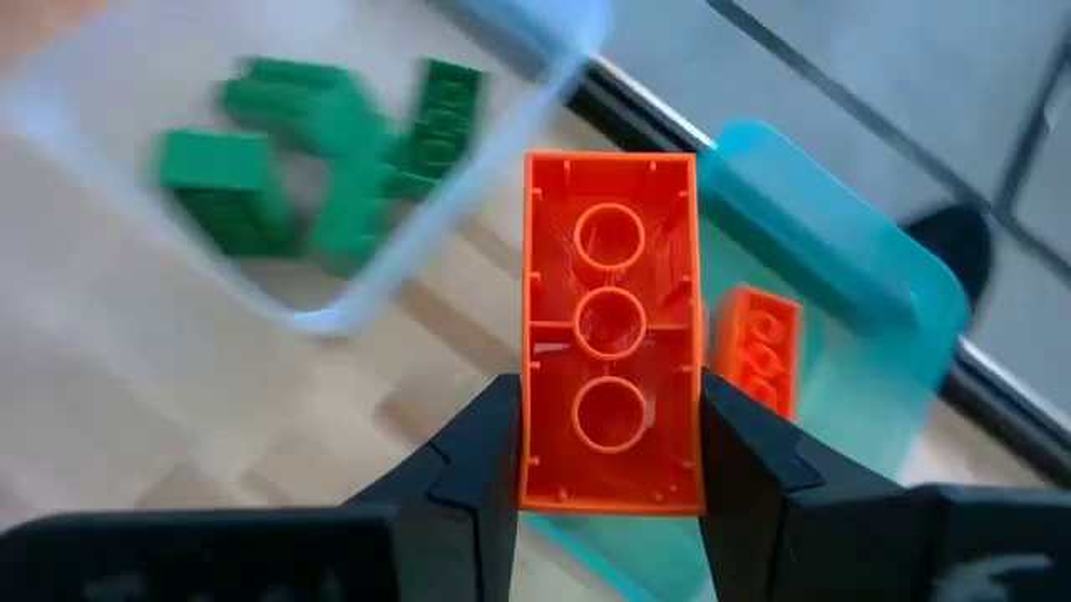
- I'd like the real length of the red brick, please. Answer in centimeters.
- It's 6.4 cm long.
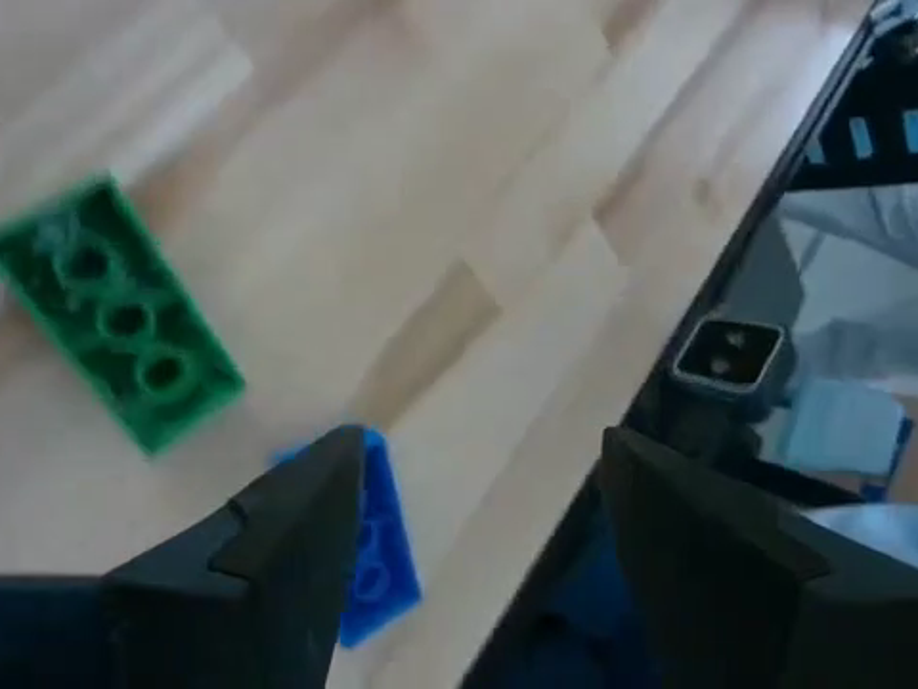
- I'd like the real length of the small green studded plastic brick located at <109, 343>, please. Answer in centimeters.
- It's 6.3 cm long.
